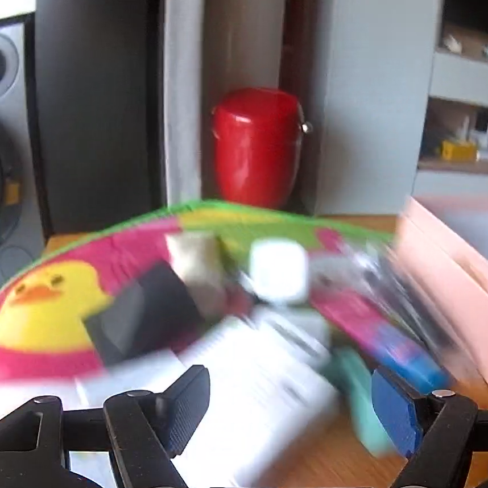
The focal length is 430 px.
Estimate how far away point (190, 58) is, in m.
0.97
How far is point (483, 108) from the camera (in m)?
1.96
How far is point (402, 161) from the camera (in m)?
1.72
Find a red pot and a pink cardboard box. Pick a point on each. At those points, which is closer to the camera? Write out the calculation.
Red pot: pixel (260, 127), depth ≈ 106.3 cm
Pink cardboard box: pixel (481, 261), depth ≈ 25.1 cm
Depths: 25.1 < 106.3
Closer to the camera: pink cardboard box
